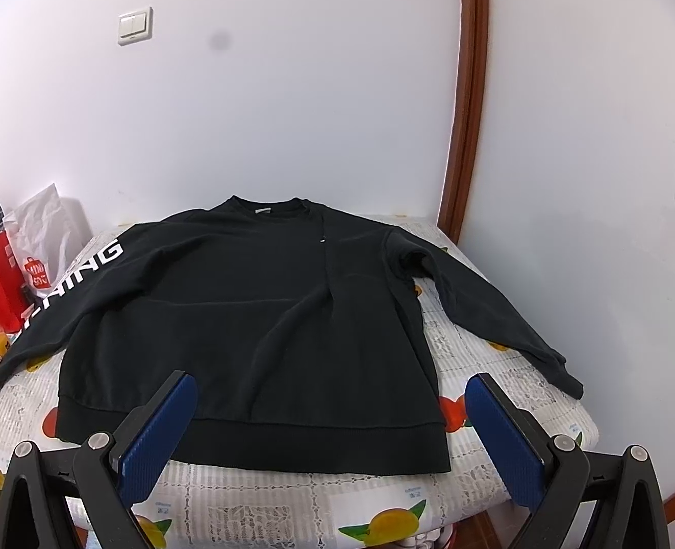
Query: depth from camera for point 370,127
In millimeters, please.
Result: 719 mm
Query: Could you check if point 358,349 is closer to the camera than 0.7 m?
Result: yes
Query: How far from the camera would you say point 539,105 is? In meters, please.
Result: 0.481 m
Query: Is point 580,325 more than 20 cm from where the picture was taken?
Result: yes
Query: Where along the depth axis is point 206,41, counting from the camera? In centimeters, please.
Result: 55.7 cm
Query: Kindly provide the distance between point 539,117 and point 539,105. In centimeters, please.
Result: 2.5 cm
